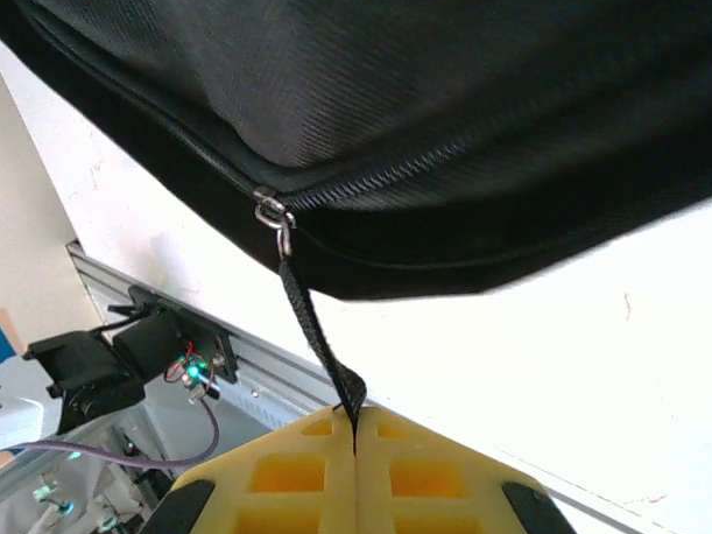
1. How much further from the lens than the surface at (x=578, y=499) is the surface at (x=190, y=238)?
160 mm
2. Find the depth of the surface at (x=612, y=391).
203 mm
3. Distance from camera: which is greater, the surface at (x=103, y=316) or the surface at (x=483, y=511)?
The surface at (x=103, y=316)
4. distance from the surface at (x=427, y=458) to the surface at (x=578, y=499)?
227 mm
